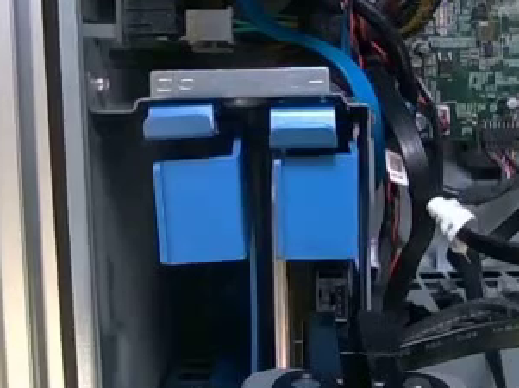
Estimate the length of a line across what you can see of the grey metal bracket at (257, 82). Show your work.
Real size ≈ 4.4 cm
Opposite edges: (150, 85), (329, 81)
Size in the image = √((329 - 150)² + (85 - 81)²) = 179 px
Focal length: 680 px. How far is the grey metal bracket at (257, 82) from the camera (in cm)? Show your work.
Distance from the camera = focal length · real size / size in the image = 680 · 4.4 / 179 = 16.7 cm
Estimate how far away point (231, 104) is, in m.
0.17
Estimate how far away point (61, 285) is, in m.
0.16
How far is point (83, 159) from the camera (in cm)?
15.8
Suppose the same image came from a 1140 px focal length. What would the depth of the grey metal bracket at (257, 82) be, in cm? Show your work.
Distance from the camera = focal length · real size / size in the image = 1140 · 4.4 / 179 = 28.0 cm
